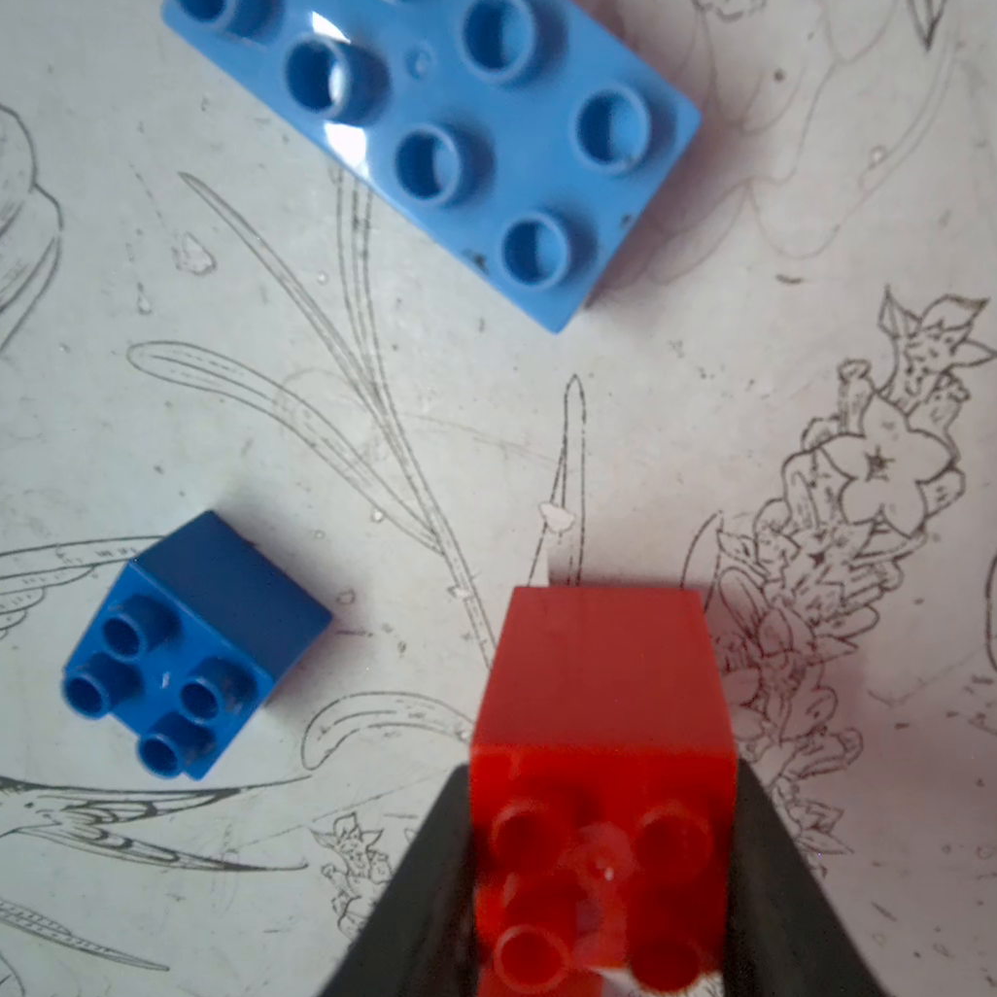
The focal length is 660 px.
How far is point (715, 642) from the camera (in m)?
0.119
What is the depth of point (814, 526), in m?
0.110
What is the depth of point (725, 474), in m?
0.110
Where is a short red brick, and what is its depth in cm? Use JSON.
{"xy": [601, 714], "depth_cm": 8.5}
